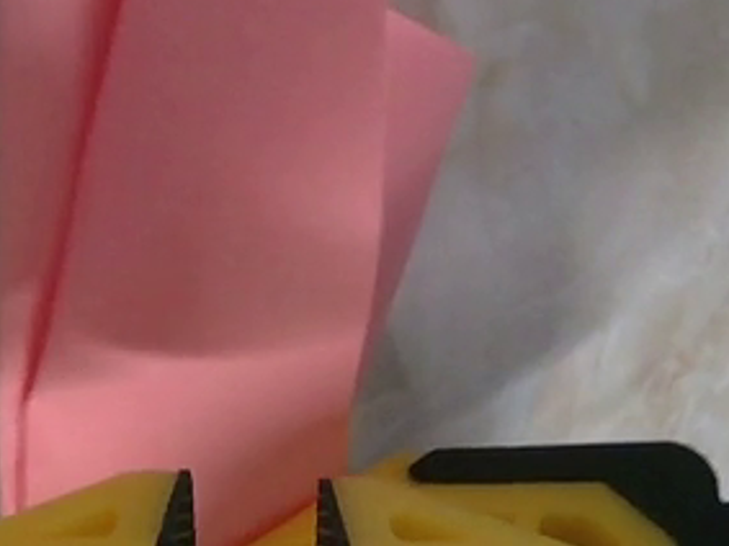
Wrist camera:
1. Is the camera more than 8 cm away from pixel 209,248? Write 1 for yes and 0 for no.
1
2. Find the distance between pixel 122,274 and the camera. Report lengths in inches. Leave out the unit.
4.2
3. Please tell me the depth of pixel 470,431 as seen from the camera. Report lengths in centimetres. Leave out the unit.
19.0
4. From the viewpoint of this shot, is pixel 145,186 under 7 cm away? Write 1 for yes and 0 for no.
0
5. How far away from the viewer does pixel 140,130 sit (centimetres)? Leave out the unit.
10.1
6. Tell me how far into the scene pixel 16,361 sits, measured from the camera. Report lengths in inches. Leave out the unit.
4.2
